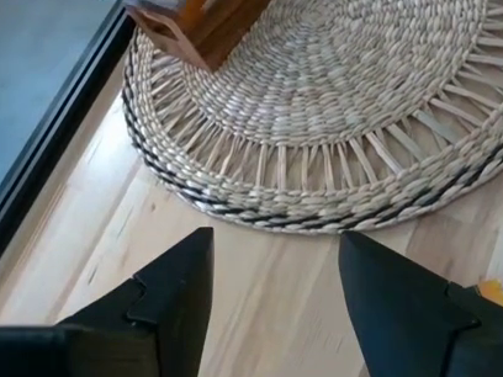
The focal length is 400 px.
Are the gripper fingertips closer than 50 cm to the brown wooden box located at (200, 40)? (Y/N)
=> Y
